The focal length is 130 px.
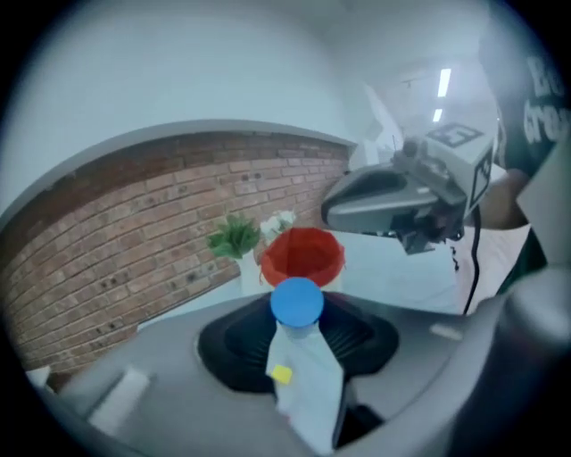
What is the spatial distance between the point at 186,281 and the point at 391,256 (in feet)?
3.03

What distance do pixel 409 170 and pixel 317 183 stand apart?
36.70 inches

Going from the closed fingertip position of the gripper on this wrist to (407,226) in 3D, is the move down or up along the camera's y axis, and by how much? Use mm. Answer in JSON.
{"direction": "up", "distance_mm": 54}

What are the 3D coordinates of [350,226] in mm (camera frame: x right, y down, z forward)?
(53, -1, 113)

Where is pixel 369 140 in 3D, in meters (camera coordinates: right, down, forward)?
(0.877, -0.959, 1.217)

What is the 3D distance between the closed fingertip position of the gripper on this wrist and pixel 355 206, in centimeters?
8.4

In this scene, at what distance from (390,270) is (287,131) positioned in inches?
34.20

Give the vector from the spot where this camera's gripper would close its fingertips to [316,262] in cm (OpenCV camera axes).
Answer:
(6.6, 5.0, 26.5)

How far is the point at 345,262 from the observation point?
22.33 inches

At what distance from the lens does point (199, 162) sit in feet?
1.60

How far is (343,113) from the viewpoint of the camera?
0.96 metres

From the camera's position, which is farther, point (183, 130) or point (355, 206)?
point (183, 130)

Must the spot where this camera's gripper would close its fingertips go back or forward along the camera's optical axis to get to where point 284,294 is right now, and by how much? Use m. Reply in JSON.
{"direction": "back", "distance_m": 0.021}

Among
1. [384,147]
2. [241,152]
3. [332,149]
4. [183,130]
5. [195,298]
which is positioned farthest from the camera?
[384,147]

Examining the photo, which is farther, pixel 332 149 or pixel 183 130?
pixel 332 149

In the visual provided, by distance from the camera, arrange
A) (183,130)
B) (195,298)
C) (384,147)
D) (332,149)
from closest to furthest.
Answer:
(183,130), (195,298), (332,149), (384,147)

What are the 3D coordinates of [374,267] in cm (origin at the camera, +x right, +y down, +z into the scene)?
(34.0, 16.5, 48.5)

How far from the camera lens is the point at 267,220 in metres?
0.74

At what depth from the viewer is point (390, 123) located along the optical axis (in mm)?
2178

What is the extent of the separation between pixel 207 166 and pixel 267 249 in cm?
48.3

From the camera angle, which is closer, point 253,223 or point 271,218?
point 271,218

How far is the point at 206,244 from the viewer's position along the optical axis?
0.55 m

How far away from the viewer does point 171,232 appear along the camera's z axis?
1.463 feet

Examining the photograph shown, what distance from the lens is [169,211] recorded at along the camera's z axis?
43.5cm

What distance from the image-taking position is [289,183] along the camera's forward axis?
2.692 feet

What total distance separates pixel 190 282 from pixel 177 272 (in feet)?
0.25

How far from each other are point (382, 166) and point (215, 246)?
1.260ft
